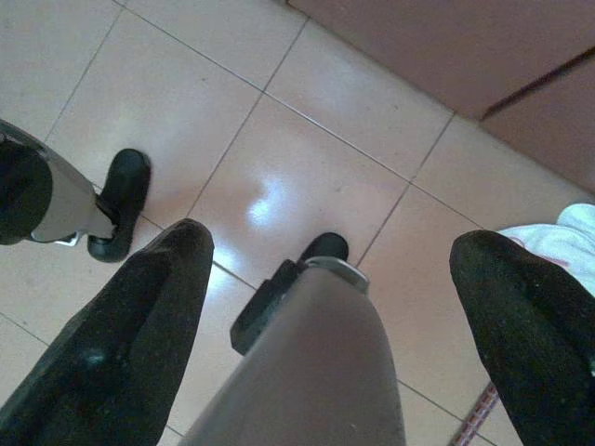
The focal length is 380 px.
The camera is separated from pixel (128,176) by 64.2 centimeters.
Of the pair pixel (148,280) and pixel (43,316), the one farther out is pixel (43,316).
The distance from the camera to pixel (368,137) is 63.9 centimeters.
